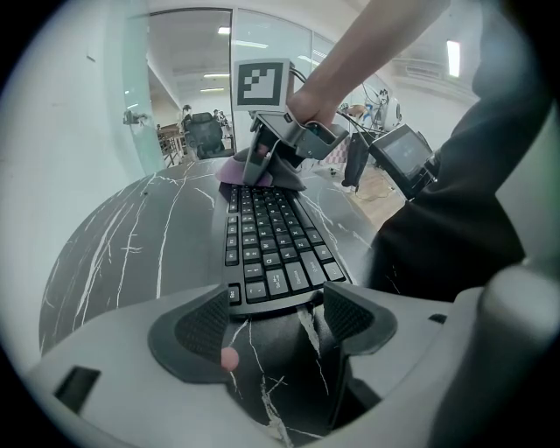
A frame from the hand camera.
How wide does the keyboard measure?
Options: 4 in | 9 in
4 in
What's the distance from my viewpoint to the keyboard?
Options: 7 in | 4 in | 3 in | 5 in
5 in
